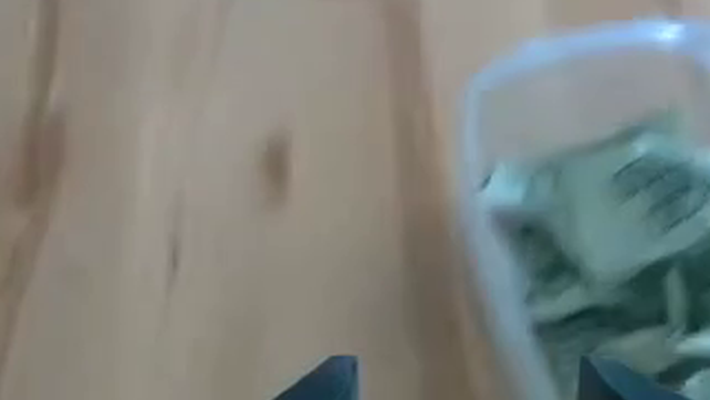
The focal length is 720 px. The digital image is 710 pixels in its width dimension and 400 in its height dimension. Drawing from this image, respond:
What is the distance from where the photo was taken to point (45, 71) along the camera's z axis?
23.0 cm

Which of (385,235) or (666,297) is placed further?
(385,235)

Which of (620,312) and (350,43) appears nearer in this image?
(620,312)

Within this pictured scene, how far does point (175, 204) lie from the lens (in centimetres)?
20.6

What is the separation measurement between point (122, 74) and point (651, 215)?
0.526 feet

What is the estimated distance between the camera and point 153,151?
216 mm

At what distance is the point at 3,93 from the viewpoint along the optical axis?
0.739ft

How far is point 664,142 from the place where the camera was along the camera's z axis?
0.551 feet

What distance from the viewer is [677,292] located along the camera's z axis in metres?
0.152

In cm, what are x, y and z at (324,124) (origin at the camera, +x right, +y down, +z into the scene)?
(-0.9, -2.2, 22.2)

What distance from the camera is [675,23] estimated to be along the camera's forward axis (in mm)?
249

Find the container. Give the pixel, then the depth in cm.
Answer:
[708,277], 15.1 cm

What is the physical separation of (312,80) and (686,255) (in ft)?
0.413

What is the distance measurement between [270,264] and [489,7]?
0.120 metres

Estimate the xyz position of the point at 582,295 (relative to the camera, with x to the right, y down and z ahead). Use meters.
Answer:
(0.052, 0.022, 0.159)

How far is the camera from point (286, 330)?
7.36 inches

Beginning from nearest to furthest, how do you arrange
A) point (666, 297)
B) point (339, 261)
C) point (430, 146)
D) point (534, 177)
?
point (666, 297), point (534, 177), point (339, 261), point (430, 146)
